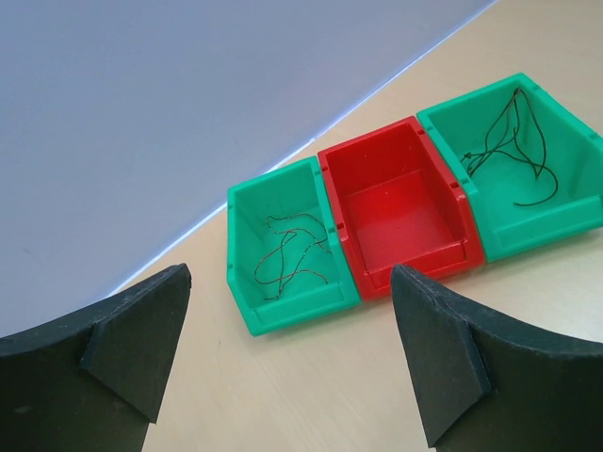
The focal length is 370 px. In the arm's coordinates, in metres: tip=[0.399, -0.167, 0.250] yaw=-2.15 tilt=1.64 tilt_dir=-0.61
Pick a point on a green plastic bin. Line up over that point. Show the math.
Green plastic bin: at (512, 228)
Where the gripper would land: (401, 424)
Gap right in the image ≈ 0.134 m
Gap up in the image ≈ 0.134 m
Image right, in the arm's axes = (cos(yaw), sin(yaw)) = (cos(-2.15), sin(-2.15)) = (-0.547, -0.837)
Image up, in the arm's axes = (-sin(yaw), cos(yaw)) = (0.837, -0.547)
Move = gap right × image right + gap up × image up = 0.134 × (-0.547, -0.837) + 0.134 × (0.837, -0.547) = (0.039, -0.185) m
Target = tip + move = (0.399, -0.167) + (0.039, -0.185) = (0.438, -0.352) m
Length of the move = √(0.039² + (-0.185)²) = 0.189 m
Lined up before the move (within 0.02 m)? 0.189 ≥ 0.02, so no
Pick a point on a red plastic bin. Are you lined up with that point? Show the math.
Red plastic bin: at (400, 207)
Where the gripper would land: (401, 424)
Gap right in the image ≈ 0.044 m
Gap up in the image ≈ 0.230 m
Image right, in the arm's axes = (cos(yaw), sin(yaw)) = (cos(-2.15), sin(-2.15)) = (-0.547, -0.837)
Image up, in the arm's axes = (-sin(yaw), cos(yaw)) = (0.837, -0.547)
Move = gap right × image right + gap up × image up = 0.044 × (-0.547, -0.837) + 0.230 × (0.837, -0.547) = (0.168, -0.163) m
Target = tip + move = (0.399, -0.167) + (0.168, -0.163) = (0.567, -0.330) m
Length of the move = √(0.168² + (-0.163)²) = 0.234 m
Lined up (within 0.02 m)? 0.234 ≥ 0.02, so no
